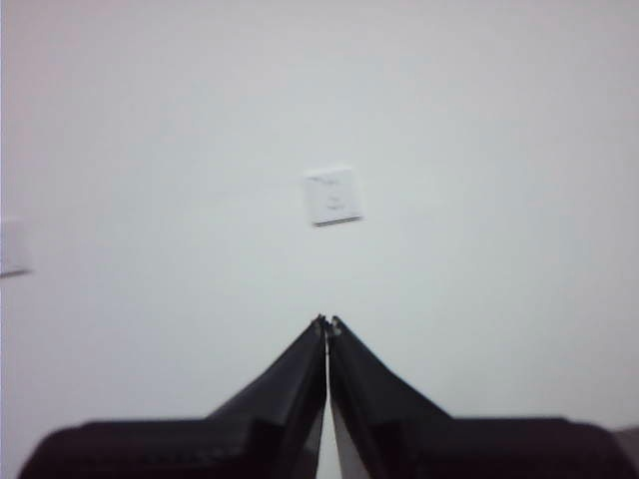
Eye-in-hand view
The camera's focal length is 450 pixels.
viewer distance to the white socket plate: 81 centimetres
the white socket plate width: 10 centimetres
